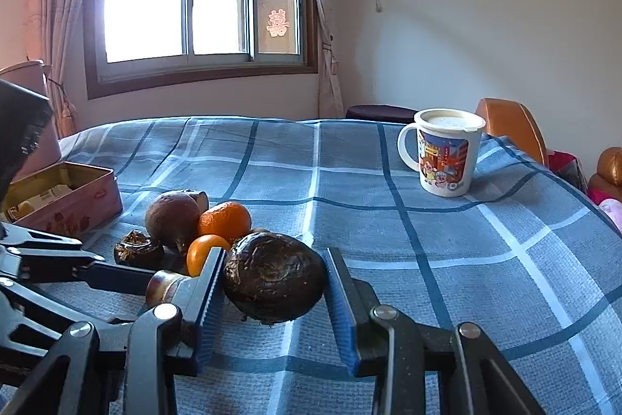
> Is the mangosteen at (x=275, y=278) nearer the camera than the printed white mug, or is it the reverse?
the mangosteen
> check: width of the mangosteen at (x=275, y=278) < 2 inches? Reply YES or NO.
YES
